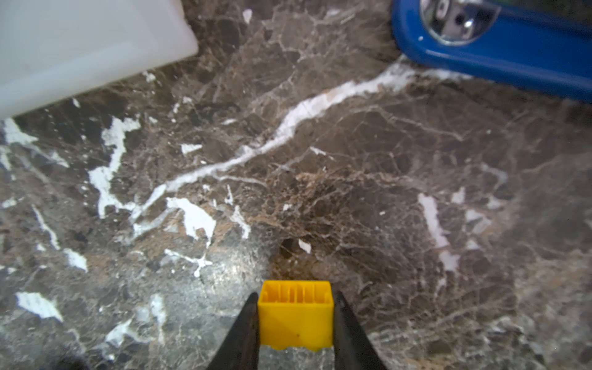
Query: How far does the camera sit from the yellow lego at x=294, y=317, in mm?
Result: 82 millimetres
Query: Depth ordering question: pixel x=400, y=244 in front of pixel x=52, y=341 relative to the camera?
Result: yes
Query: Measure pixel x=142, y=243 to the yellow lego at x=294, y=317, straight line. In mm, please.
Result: 86 millimetres
